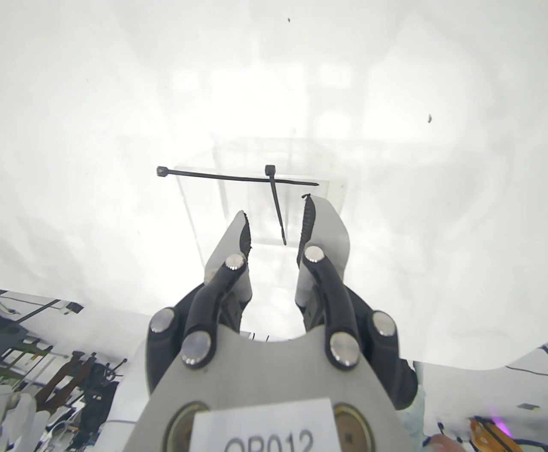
The point at column 97, row 351 has a depth from the camera of 2.802 m.
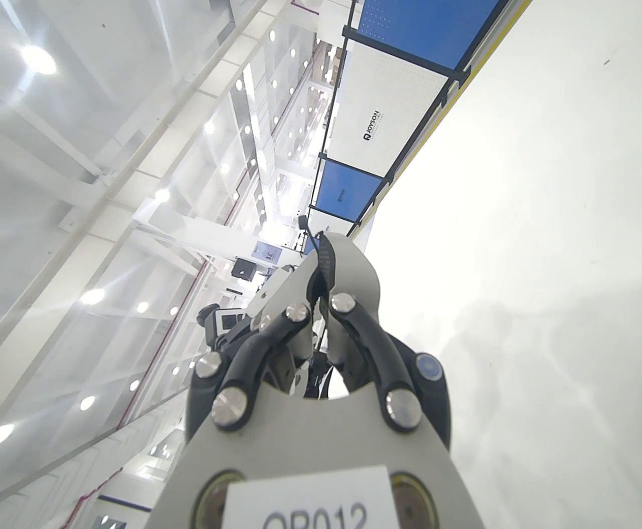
The point at column 112, row 439 has a depth from the camera of 5.262 m.
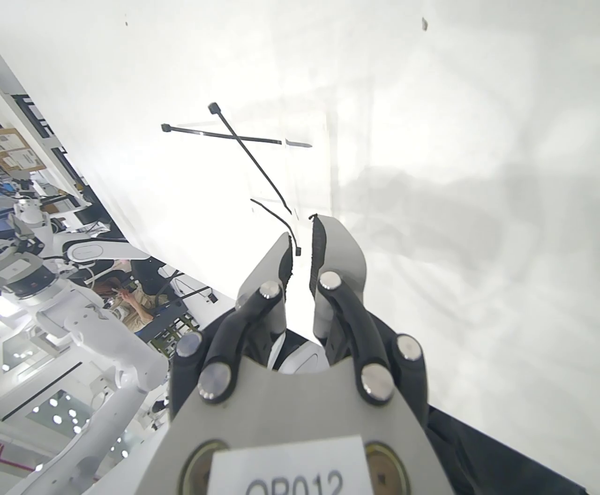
The point at column 495, row 116 has a depth from the camera of 0.088 m.
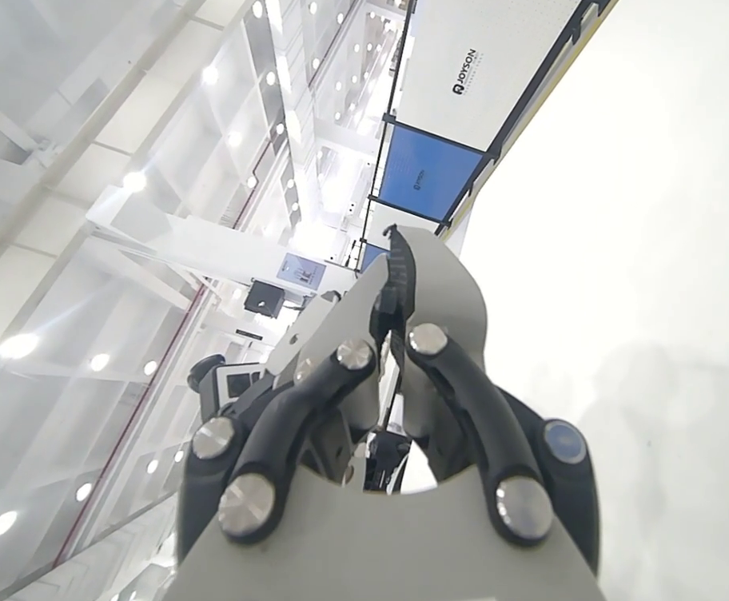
The point at column 133, row 71 has a depth from the camera of 5.194 m.
